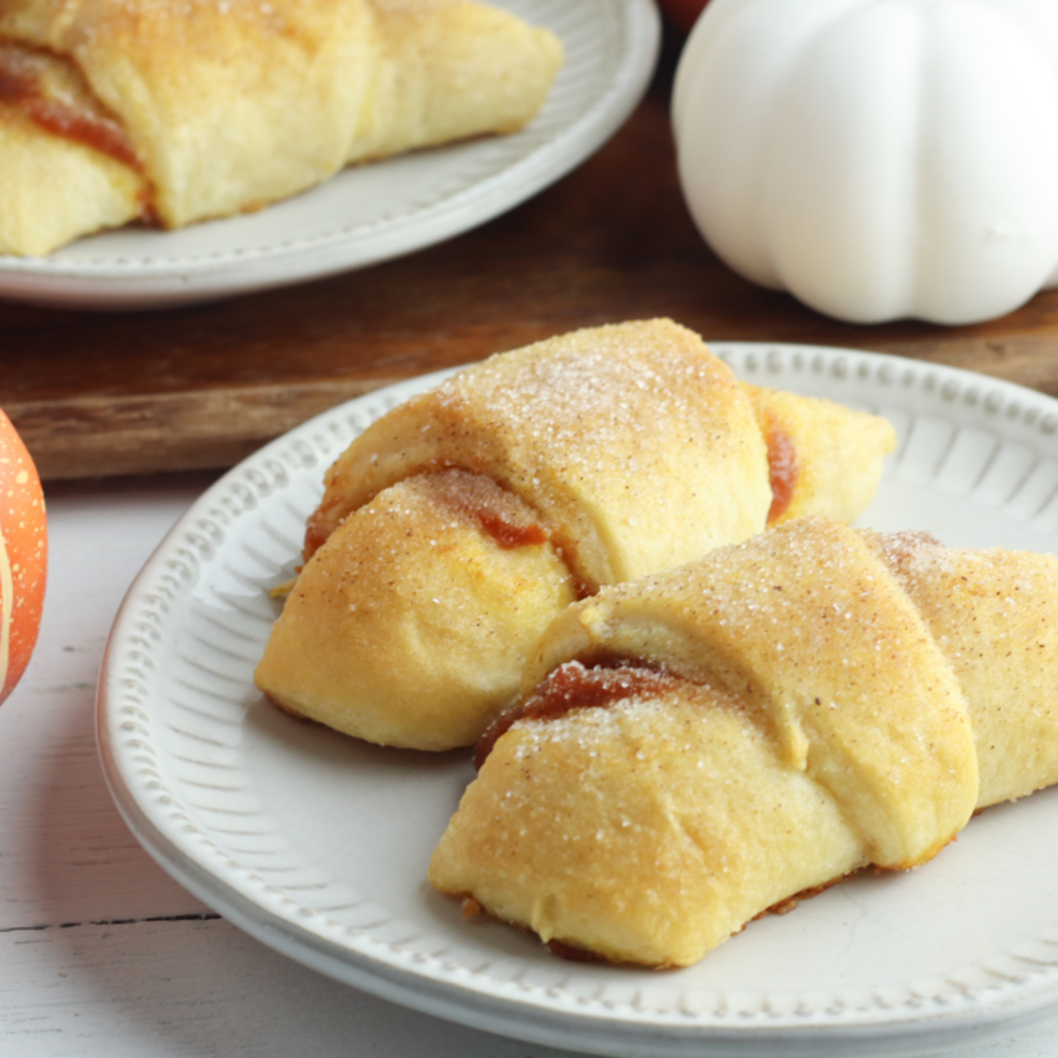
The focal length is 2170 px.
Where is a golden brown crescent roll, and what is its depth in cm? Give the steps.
Location: (534, 519)
Edges: (256, 673), (877, 418)
Apparent size = sqrt((877 - 256)**2 + (673 - 418)**2) = 671 px
Real size ~ 10.0 cm
Distance from the camera = focal length * real size / apparent size = 2170 * 10.0 / 671 = 32.3 cm
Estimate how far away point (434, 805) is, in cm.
31.2
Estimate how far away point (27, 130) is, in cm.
42.6
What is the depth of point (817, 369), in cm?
39.4
